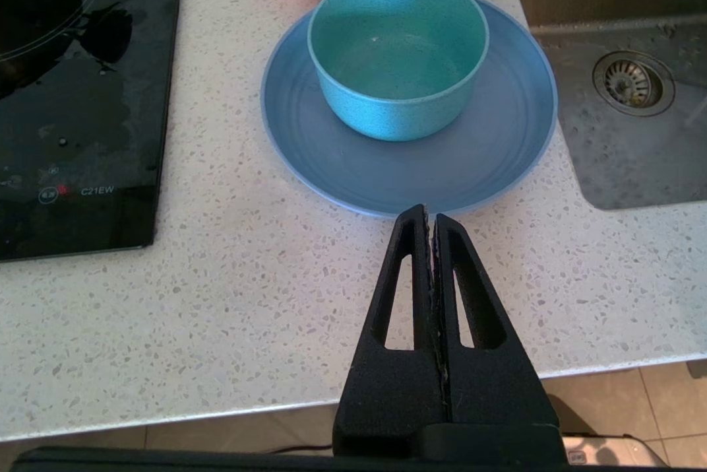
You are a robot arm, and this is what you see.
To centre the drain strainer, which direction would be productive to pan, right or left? right
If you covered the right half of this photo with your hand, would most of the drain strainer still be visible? no
